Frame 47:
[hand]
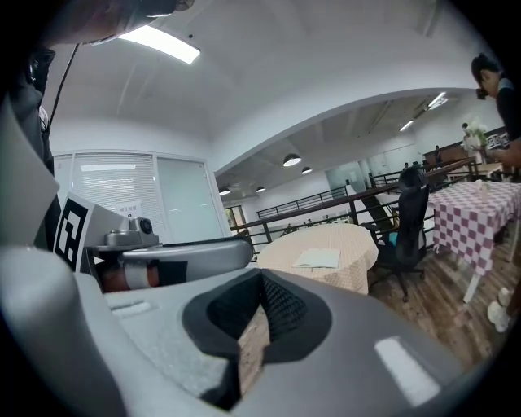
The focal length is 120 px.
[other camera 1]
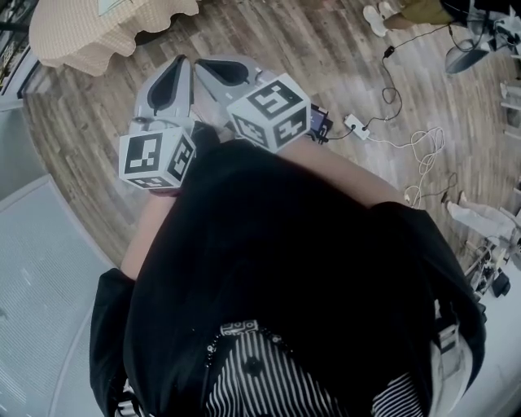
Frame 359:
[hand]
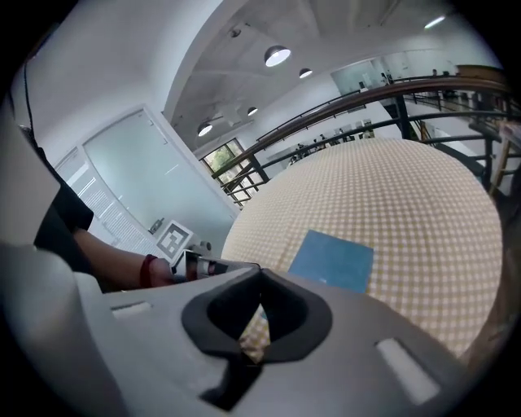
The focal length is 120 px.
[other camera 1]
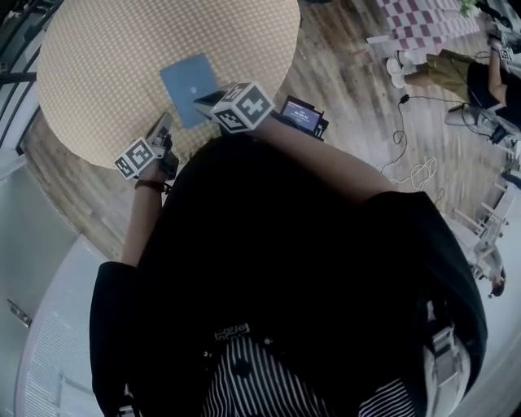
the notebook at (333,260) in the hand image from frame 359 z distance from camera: 0.24 m
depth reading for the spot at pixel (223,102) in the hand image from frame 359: 4.29 m
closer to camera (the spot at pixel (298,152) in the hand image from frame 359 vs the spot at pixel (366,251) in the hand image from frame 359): The spot at pixel (366,251) in the hand image from frame 359
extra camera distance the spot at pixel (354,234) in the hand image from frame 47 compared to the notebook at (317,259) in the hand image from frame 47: 0.13 m
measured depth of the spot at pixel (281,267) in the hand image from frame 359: 0.31 m
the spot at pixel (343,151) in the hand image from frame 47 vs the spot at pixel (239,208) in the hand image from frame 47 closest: The spot at pixel (343,151) in the hand image from frame 47
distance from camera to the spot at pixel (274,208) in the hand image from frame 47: 9.08 m
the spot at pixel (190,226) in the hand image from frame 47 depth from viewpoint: 1.80 m
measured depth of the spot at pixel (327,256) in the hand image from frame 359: 0.26 m
